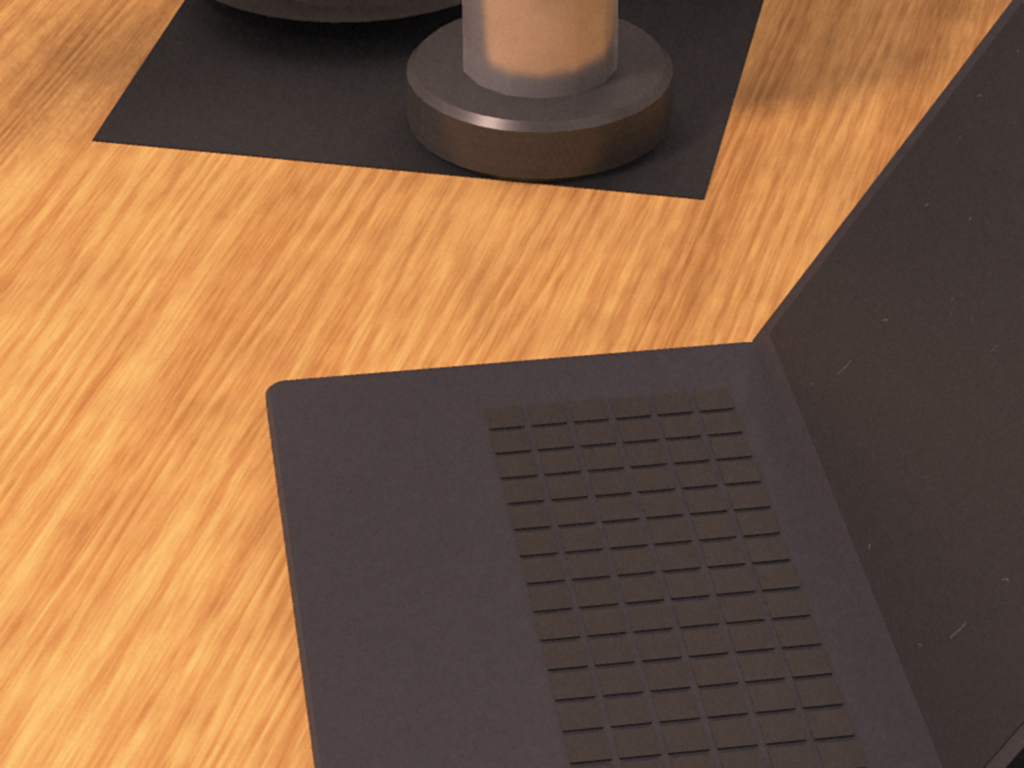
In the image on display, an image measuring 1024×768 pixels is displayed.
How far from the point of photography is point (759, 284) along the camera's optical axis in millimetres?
1450

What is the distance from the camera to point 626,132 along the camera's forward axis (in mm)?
1531

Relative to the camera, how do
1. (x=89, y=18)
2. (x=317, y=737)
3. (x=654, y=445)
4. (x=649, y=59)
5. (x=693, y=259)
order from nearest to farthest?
(x=317, y=737)
(x=654, y=445)
(x=693, y=259)
(x=649, y=59)
(x=89, y=18)

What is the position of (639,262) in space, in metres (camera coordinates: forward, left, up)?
(1.468, -0.063, 0.060)

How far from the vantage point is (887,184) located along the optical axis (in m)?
1.337

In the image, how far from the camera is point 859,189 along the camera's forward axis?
1527mm

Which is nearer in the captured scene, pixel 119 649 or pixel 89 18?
pixel 119 649

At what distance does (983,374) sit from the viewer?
3.959 feet

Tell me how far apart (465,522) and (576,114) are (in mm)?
324

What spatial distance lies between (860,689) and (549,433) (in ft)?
0.704

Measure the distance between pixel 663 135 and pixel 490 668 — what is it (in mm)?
457

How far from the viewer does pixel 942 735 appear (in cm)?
113.1

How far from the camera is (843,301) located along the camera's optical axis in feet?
4.358

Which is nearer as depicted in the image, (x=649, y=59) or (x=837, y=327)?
(x=837, y=327)

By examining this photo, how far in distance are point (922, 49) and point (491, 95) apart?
26.9 centimetres

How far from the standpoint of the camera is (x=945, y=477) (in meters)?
1.200

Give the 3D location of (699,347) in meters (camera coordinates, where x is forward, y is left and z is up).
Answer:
(1.382, -0.087, 0.017)
